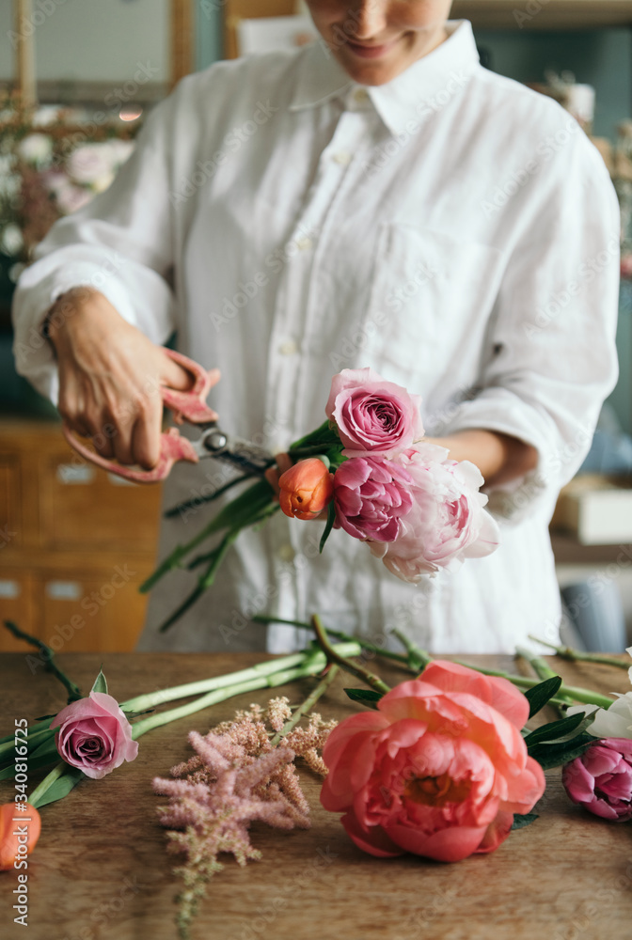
Question: What's the distance from my viewpoint to the pruning shears at (179, 444)? Report lengths in cm. Tell me briefly.
Answer: It's roughly 124 cm from the lens.

Question: Any idea how far the white linen shirt at (358, 279) is from the pruning shears at (179, 444)? Report lengths in cm. Tell me briefly.
Answer: Looks like 29 cm.

Question: what is distance of the white linen shirt at (358, 279) to the camera
Report lengths in cm. Tell me briefly.
Answer: About 139 cm from the camera.

Question: What is the depth value of the spot at pixel (624, 711)? Report lengths in cm. Tell me briefly.
Answer: 98 cm from the camera.

Question: The spot at pixel (584, 404) is how far from the camera? Report lengths in cm. Tell me briefly.
Answer: The camera is 132 cm from the spot at pixel (584, 404).

Question: Depth of the spot at pixel (579, 748) from the viewer? Report lengths in cm. Tell me briefly.
Answer: The camera is 96 cm from the spot at pixel (579, 748).

